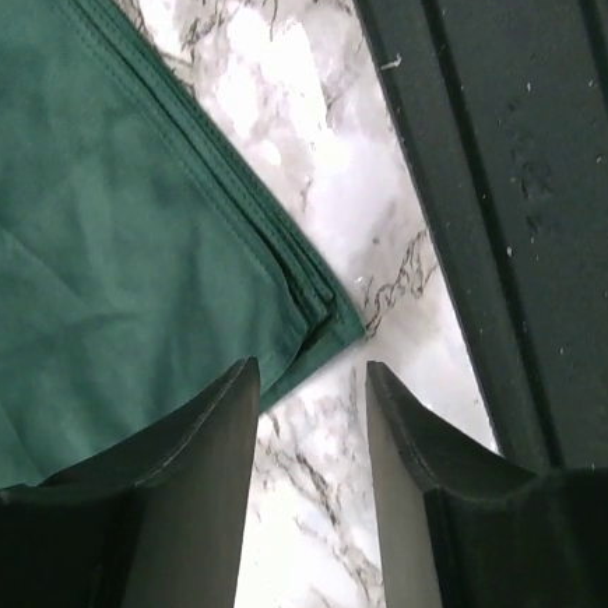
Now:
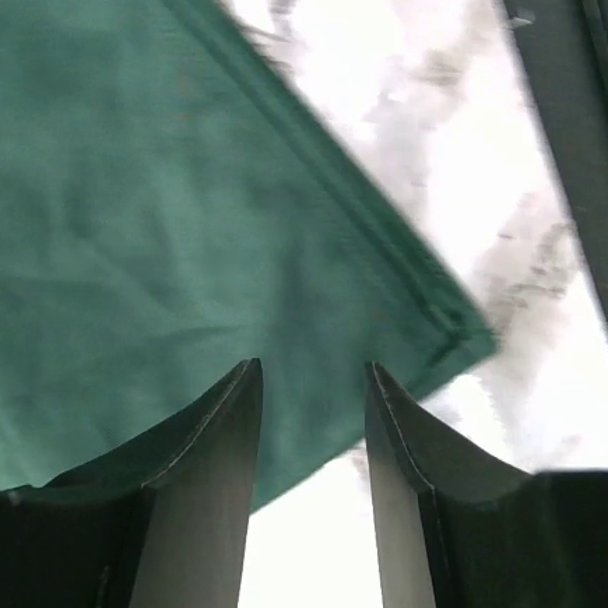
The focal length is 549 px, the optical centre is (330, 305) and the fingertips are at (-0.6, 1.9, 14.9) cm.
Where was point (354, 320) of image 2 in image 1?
[242, 307]
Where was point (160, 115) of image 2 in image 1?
[80, 120]
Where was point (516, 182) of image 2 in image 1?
[384, 193]
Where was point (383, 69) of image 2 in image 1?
[277, 94]
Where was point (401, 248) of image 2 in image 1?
[287, 246]
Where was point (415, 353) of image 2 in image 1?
[294, 337]
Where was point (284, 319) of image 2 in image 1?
[182, 306]
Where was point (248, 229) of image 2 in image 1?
[152, 223]
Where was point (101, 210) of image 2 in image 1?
[23, 204]
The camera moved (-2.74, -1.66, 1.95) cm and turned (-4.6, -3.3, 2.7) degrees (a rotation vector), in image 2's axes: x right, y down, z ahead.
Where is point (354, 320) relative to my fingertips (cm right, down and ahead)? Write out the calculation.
Match in image 1: (242, 307)
Lens distortion: small
Corrected for the turn = (242, 307) rotated by (4.6, 3.3, -2.7) degrees = (273, 266)
Shift in x = 273 - 354 = -81 px
Pixels from centre = 273 - 330 = -57 px
Depth = (focal length * move right - pixels from centre * move ahead) / shift = (549 * (-2.74) - (-57) * 1.95) / (-81) = (-1504.26 - (-111.15)) / (-81) = -1393.11 / (-81) = 17.2 cm
Right of the camera = (x - centre x) * depth / focal length = (354 - 330) * 17.2 / 549 = 0.8 cm
Down from the camera = (y - centre y) * depth / focal length = (320 - 305) * 17.2 / 549 = 0.5 cm
From the fingertips = (right, down, depth) - fingertips = (0.8, 0.5, 17.2) - (-0.6, 1.9, 14.9) = (1.4, -1.4, 2.3) cm
If I closed now, would that point be between the fingertips? no
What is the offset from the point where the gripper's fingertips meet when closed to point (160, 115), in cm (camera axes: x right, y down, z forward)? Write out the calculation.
Match in image 1: (80, 120)
Lens distortion: small
Corrected for the turn = (80, 120) rotated by (4.6, 3.3, -2.7) degrees = (101, 86)
Shift in x = 101 - 160 = -59 px
Pixels from centre = 101 - 330 = -229 px
Depth = (focal length * move right - pixels from centre * move ahead) / shift = (549 * (-2.74) - (-229) * 1.95) / (-59) = (-1504.26 - (-446.55)) / (-59) = -1057.71 / (-59) = 17.9 cm
Right of the camera = (x - centre x) * depth / focal length = (160 - 330) * 17.9 / 549 = -5.5 cm
Down from the camera = (y - centre y) * depth / focal length = (115 - 305) * 17.9 / 549 = -6.2 cm
From the fingertips = (right, down, depth) - fingertips = (-5.5, -6.2, 17.9) - (-0.6, 1.9, 14.9) = (-4.9, -8.1, 3.0) cm
If I closed now, would that point be between the fingertips? no
